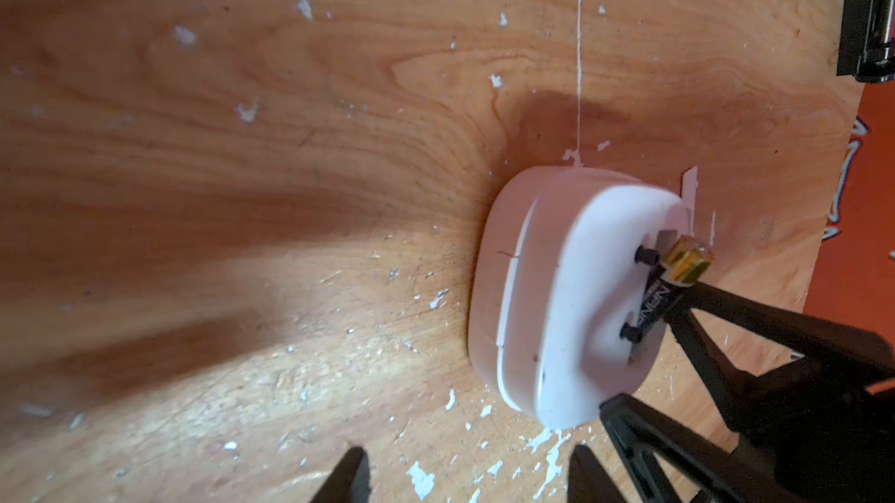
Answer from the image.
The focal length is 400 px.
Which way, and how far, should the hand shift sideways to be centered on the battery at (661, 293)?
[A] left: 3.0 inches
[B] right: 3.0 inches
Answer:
B
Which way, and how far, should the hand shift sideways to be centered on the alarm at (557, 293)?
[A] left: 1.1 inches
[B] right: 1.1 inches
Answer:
B
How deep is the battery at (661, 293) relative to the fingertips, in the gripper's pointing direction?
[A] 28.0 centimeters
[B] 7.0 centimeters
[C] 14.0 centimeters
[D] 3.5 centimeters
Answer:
B
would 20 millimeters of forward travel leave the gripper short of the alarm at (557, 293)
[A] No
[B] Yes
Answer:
B
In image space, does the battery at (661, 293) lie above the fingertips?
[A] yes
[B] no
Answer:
A
